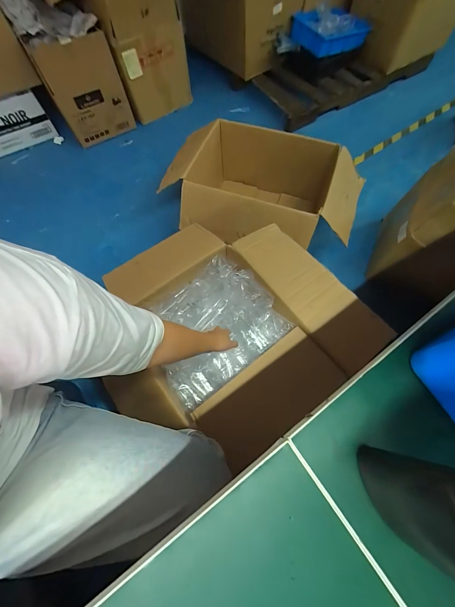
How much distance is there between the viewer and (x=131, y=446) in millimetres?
385

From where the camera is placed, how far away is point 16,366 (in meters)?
0.208

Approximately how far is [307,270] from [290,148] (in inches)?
23.68

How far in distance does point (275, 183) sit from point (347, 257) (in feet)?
1.618

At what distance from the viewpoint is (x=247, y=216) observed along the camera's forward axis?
0.911 meters

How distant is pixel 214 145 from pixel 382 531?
1.284m

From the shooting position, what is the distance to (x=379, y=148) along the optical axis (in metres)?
1.350

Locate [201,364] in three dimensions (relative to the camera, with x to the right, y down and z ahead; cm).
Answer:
(-7.9, 18.0, 78.5)

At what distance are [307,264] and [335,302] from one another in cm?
13.8

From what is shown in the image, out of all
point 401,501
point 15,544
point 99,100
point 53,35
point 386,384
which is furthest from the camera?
point 99,100

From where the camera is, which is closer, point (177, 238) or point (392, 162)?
point (177, 238)

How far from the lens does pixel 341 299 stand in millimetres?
711

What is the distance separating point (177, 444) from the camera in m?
0.413

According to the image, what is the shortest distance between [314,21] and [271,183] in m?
0.988

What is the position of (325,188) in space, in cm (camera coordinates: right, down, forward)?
(45.2, -53.3, 114.9)

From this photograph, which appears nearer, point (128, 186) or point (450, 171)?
point (450, 171)

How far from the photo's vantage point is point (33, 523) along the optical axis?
1.070 ft

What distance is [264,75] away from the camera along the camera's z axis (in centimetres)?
150.5

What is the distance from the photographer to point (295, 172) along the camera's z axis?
1.120 metres

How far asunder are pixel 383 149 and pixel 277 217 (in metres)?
0.993

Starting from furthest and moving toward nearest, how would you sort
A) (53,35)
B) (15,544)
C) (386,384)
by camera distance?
(53,35), (15,544), (386,384)

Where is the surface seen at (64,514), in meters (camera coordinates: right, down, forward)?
(-0.201, 0.259, 0.334)

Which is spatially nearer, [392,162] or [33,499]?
[33,499]
